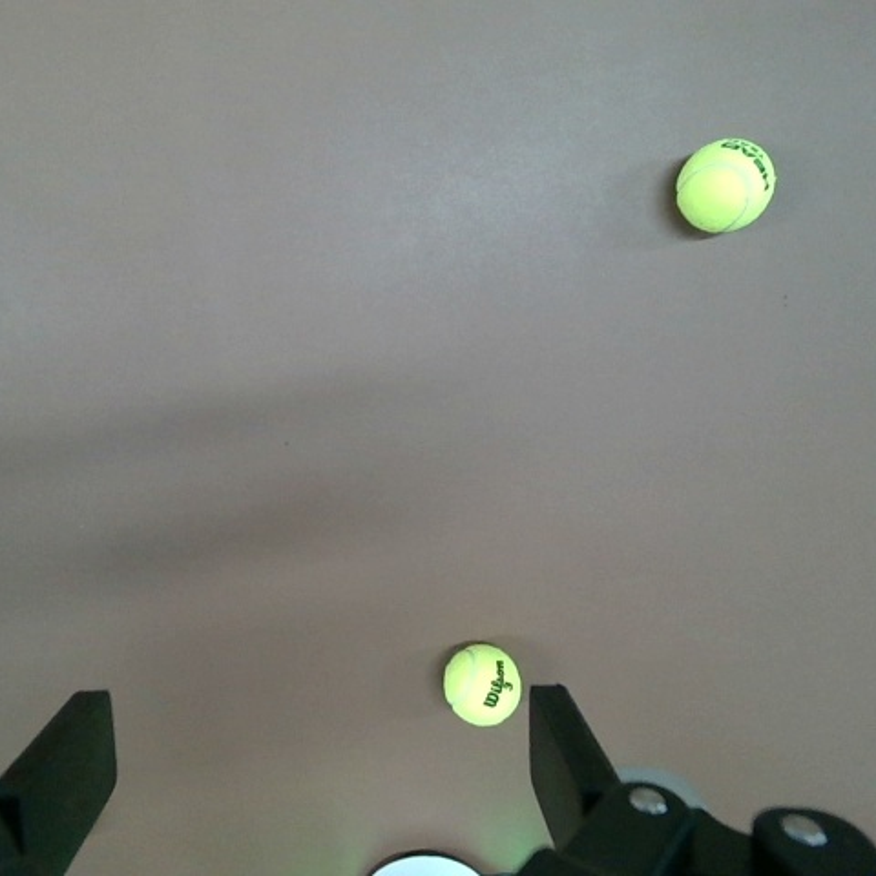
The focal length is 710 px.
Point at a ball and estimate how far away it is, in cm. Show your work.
Location: (727, 177)
Edge pixels: (725, 139), (725, 230)
Size in the image = 230 - 139 = 91 px
Physical size ~ 6.5 cm
Distance from the camera = focal length * physical size / size in the image = 710 * 6.5 / 91 = 50.7 cm
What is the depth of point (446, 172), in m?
0.565
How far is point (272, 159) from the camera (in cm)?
56.6
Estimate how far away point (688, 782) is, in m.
0.682
